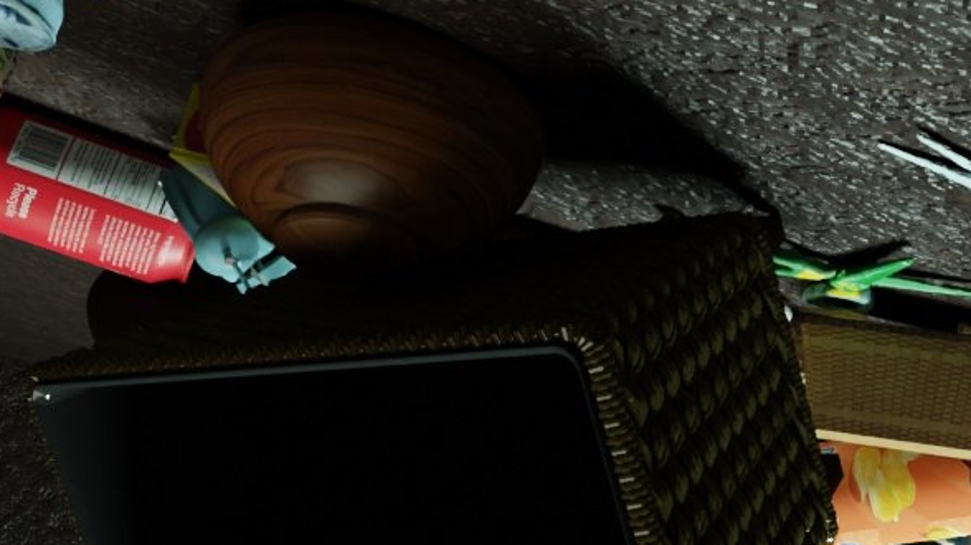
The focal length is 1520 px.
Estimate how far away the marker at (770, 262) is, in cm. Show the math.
Opposite edges: (655, 204), (791, 312)
Physical size parallel to the image plane: about 8.9 cm
Apparent size = sqrt((791 - 655)^2 + (312 - 204)^2) = 174 px
Depth = focal length * physical size / apparent size = 1520 * 8.9 / 174 = 77.7 cm
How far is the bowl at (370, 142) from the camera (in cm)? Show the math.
Opposite edges: (199, 140), (544, 140)
Physical size parallel to the image plane: about 14.4 cm
Apparent size = 544 - 199 = 345 px
Depth = focal length * physical size / apparent size = 1520 * 14.4 / 345 = 63.4 cm
